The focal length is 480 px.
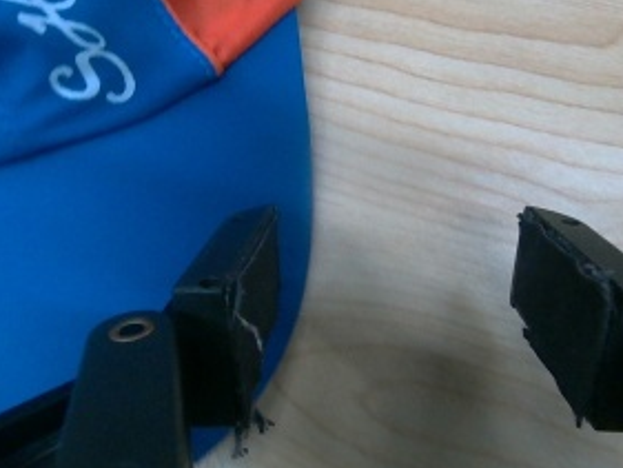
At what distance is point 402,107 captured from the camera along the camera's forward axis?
13.9 cm

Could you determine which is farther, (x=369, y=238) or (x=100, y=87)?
(x=369, y=238)

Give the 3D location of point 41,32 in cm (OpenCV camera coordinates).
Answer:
(-4.7, -3.6, 8.7)

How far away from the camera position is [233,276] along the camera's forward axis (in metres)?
0.07

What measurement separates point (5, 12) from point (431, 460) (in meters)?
0.12

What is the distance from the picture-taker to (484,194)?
0.13m

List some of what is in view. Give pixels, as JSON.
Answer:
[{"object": "smooth blue cap brim", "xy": [47, 289]}]

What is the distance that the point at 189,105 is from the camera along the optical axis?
11.5cm

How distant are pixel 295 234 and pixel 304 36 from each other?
0.07m

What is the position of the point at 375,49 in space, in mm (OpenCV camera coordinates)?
(20, -57, 146)

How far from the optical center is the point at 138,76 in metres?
0.10

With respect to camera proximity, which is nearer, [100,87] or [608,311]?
[608,311]

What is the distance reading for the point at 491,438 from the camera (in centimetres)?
11.1

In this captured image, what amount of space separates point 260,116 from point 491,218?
67 mm

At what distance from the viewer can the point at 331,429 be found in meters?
0.11

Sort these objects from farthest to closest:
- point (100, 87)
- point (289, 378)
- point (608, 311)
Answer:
point (289, 378), point (100, 87), point (608, 311)

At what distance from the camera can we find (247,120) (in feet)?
0.40

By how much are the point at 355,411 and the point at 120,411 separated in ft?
0.23
